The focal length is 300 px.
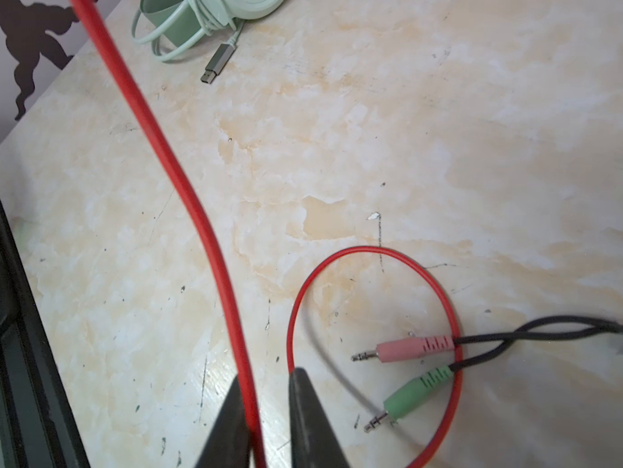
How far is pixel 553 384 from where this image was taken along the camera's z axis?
5.82 inches

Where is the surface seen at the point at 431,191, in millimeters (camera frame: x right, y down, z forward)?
(69, -24, 190)

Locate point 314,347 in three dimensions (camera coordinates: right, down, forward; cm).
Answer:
(0.0, 6.0, 17.9)

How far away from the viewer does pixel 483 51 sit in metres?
0.212

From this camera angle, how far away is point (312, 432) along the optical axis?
0.234 ft

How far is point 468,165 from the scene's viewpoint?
0.189m

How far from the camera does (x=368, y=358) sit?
0.558 ft

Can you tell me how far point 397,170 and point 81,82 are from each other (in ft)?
1.568

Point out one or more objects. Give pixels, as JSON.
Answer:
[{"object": "cable", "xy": [205, 236]}]

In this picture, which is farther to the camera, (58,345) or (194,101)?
(194,101)

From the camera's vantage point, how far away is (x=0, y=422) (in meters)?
0.225

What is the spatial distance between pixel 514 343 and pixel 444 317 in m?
0.028

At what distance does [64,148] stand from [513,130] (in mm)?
468

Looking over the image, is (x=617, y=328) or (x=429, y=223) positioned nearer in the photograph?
(x=617, y=328)

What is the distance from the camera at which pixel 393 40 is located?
0.785ft

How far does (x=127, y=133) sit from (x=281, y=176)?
215 millimetres

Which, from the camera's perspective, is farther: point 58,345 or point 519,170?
point 58,345

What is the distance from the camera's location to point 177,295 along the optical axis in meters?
0.219
